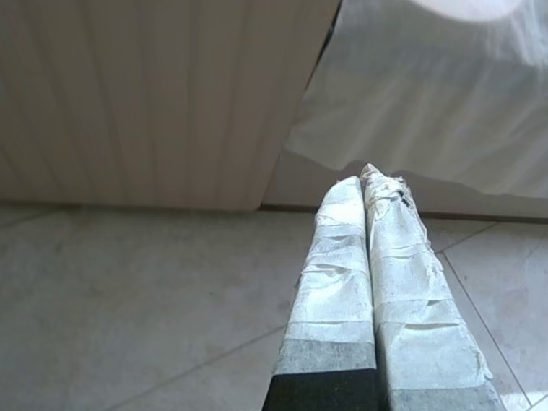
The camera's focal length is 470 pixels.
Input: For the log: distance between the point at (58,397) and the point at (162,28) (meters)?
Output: 0.562 m
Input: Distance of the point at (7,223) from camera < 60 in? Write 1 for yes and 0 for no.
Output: 1
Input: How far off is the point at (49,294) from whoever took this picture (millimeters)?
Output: 770 mm
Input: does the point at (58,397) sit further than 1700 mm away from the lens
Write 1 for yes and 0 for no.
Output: 0
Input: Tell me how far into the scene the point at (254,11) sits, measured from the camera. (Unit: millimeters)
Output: 423 mm
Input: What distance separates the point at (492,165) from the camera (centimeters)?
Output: 69.8 cm
